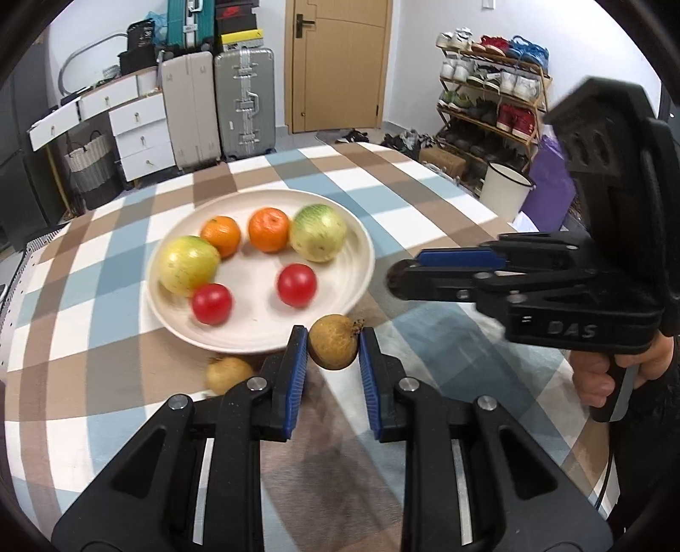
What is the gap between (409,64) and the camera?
2119mm

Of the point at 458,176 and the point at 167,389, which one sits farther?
the point at 458,176

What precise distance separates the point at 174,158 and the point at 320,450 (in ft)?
6.899

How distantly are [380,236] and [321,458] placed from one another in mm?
254

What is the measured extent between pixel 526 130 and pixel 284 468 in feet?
5.793

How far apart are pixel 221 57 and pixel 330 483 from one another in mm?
1996

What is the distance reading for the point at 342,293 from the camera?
241 millimetres

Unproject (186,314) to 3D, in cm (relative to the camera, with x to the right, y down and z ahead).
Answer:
(-13.6, 4.4, 21.3)

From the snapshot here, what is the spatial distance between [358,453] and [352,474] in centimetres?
1.7

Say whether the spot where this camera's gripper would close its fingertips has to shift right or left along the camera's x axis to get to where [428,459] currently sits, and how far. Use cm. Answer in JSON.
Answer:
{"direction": "right", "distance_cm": 2.3}

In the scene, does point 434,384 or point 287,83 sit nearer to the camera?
point 434,384

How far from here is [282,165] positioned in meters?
0.467

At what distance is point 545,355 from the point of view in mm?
194

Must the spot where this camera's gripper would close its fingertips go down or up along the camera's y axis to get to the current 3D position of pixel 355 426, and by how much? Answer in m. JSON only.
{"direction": "down", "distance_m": 0.079}

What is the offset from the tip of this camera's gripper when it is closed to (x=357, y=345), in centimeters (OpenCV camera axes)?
(1.2, 0.3, -0.9)

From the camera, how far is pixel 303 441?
151mm

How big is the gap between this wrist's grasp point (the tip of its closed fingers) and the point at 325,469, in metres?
0.101

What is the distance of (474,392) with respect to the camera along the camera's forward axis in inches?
6.89

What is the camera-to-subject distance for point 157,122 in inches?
52.29

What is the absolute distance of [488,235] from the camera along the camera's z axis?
1.114ft

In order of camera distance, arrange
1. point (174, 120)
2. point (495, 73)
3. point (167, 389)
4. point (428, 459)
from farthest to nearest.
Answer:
point (174, 120) > point (495, 73) > point (167, 389) > point (428, 459)

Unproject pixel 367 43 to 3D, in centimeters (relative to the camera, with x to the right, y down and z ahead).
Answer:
(37.6, -243.9, 205.3)

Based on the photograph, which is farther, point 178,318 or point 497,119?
point 497,119

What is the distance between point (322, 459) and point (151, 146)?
2116mm

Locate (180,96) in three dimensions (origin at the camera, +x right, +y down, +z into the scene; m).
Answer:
(-1.029, -1.155, 1.259)

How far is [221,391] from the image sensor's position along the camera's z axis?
15.1 centimetres

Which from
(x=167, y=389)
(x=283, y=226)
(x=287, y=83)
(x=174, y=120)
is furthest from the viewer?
(x=287, y=83)
